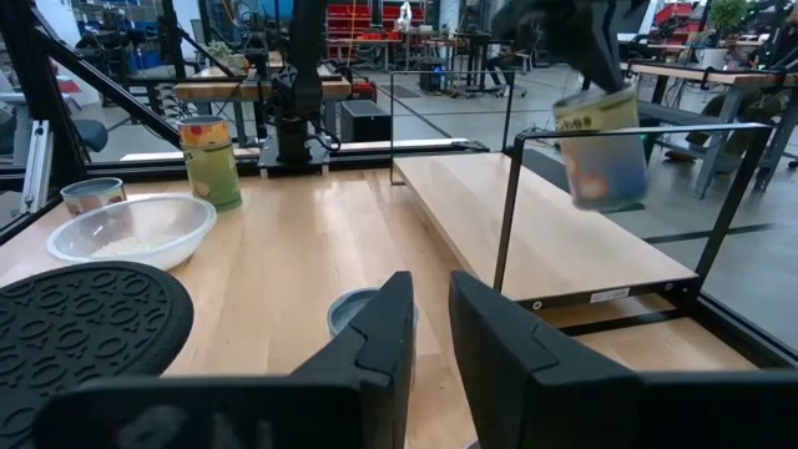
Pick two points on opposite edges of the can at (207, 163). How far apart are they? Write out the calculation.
Actual size ~ 6.2 cm
Edges: (187, 168), (233, 159)
Size in the image = sqrt((233 - 187)**2 + (168 - 159)**2) = 47 px
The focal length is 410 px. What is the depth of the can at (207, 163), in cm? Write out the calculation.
Depth = focal length * actual size / size in the image = 410 * 6.2 / 47 = 54.1 cm
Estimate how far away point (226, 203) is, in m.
0.58
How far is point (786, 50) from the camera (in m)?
2.74
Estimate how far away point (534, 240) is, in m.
0.42
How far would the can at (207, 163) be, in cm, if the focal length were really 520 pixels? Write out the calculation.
Depth = focal length * actual size / size in the image = 520 * 6.2 / 47 = 68.6 cm
